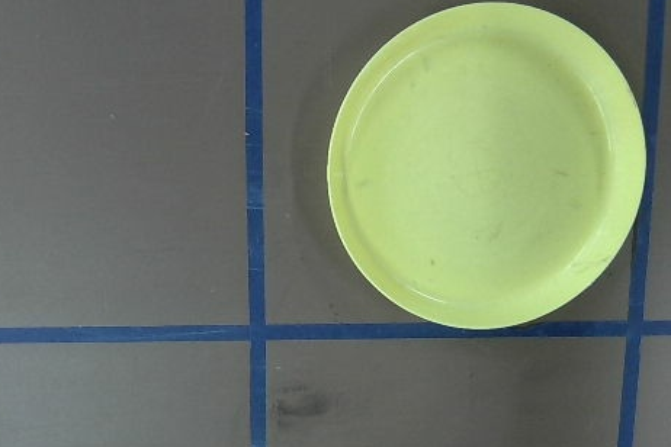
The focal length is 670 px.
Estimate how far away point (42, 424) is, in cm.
42.5
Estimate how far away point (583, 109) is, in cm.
39.6
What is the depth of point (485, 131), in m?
0.399
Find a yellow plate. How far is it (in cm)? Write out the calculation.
Location: (488, 145)
Edge pixels: (486, 3), (486, 327)
Size in pixels = 327 − 3 = 324 px
Physical size ≈ 18.6 cm
Distance = focal length × physical size ÷ size in pixels = 670 × 18.6 ÷ 324 = 38.5 cm
